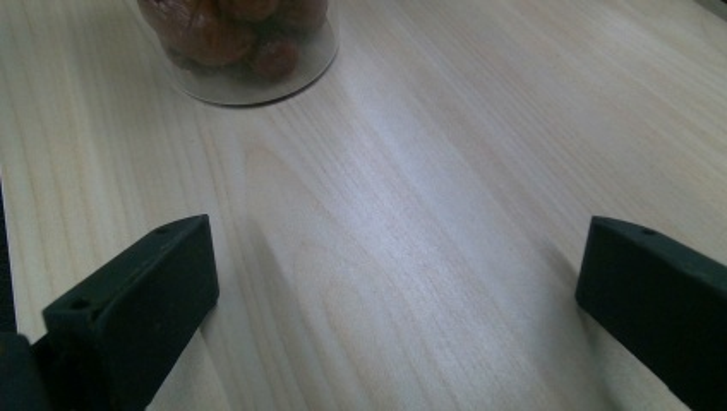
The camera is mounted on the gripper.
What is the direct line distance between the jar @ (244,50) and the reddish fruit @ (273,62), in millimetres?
10
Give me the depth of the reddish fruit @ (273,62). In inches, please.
5
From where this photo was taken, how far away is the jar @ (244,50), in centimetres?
11
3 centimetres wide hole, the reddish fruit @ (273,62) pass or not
Yes
